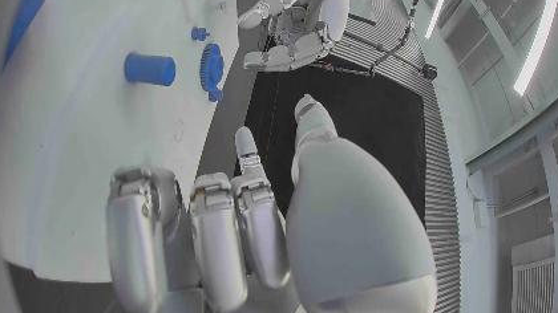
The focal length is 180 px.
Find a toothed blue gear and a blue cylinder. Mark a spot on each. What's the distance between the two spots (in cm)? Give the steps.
Toothed blue gear: pixel (211, 64), depth ≈ 23.3 cm
Blue cylinder: pixel (161, 70), depth ≈ 8.6 cm
Difference across the image ≈ 8.1 cm
Depth difference = 23.3 − 8.6 = 14.7 cm
Total distance = √(difference across the image² + depth difference²) = √(8.1² + 14.7²) = 16.8 cm
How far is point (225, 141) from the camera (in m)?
0.436
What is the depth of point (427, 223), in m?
1.183
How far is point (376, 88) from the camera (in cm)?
127.6
